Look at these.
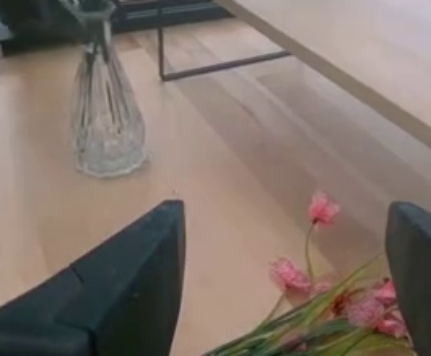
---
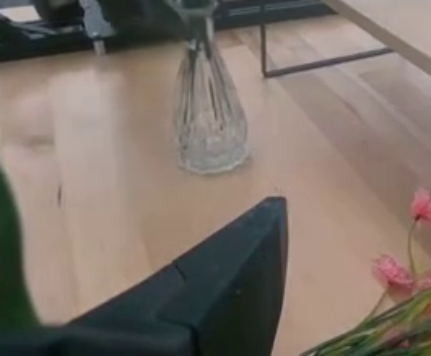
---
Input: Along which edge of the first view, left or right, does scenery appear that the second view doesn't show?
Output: Right.
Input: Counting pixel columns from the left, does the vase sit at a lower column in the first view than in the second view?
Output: Yes.
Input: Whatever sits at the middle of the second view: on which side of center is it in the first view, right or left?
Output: Left.
